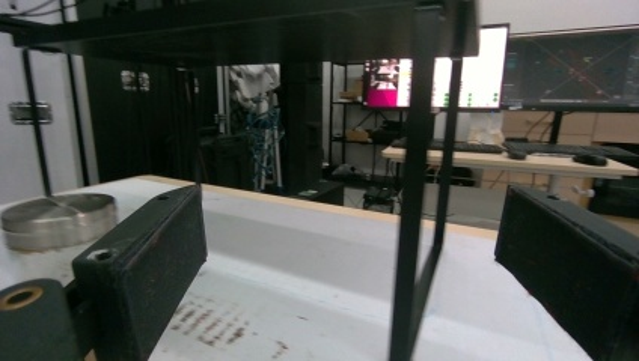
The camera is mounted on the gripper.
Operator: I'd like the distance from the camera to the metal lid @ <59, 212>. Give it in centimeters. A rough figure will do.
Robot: The metal lid @ <59, 212> sits 16 centimeters from the camera.
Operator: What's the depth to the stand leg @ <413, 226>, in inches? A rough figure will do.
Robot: From the lens, the stand leg @ <413, 226> is about 7 inches away.
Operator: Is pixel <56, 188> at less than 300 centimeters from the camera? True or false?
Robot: true
